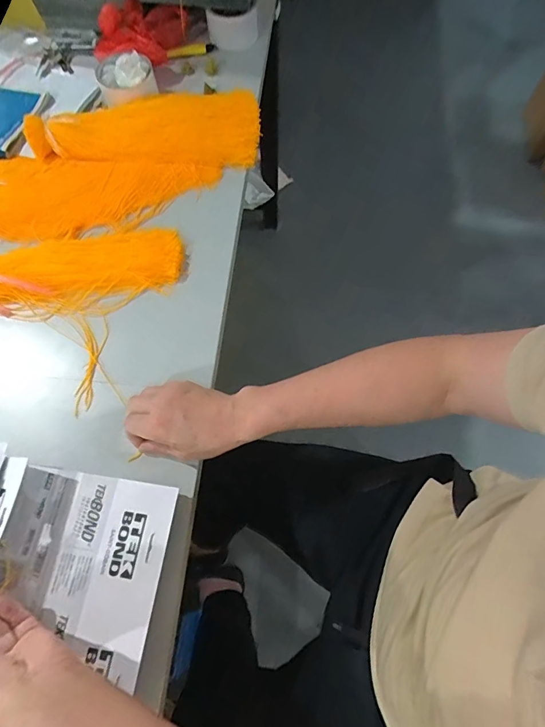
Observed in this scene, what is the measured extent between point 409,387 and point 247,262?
125.9 centimetres

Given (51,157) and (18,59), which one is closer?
(51,157)

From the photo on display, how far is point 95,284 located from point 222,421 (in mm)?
264

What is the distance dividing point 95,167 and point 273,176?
0.767 metres

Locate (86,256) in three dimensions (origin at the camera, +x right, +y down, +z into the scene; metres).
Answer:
(-0.242, -0.138, 0.539)

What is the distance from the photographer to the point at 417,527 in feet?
1.436

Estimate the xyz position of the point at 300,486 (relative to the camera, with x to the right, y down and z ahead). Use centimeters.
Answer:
(4.0, 17.3, 58.6)

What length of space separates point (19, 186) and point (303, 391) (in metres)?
0.504

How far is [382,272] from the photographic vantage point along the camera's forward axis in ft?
4.475

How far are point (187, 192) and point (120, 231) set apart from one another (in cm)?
11.0

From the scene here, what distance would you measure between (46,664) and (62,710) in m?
0.039

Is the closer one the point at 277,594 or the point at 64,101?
the point at 64,101

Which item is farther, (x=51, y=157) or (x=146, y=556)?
(x=51, y=157)

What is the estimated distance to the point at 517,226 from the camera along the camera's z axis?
158.4cm

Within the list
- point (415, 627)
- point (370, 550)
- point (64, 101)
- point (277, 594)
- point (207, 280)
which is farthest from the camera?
point (277, 594)

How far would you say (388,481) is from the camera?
501 mm

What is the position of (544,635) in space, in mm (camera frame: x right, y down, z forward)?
(156, 156, 239)

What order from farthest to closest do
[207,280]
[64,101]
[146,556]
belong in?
[64,101] > [207,280] > [146,556]

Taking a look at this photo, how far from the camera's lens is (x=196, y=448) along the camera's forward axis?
423 millimetres

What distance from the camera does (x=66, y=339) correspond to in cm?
51.4

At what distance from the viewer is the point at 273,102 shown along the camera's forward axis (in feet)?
3.621

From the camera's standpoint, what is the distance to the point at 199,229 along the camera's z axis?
56.2 centimetres

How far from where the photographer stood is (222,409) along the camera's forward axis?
16.79 inches
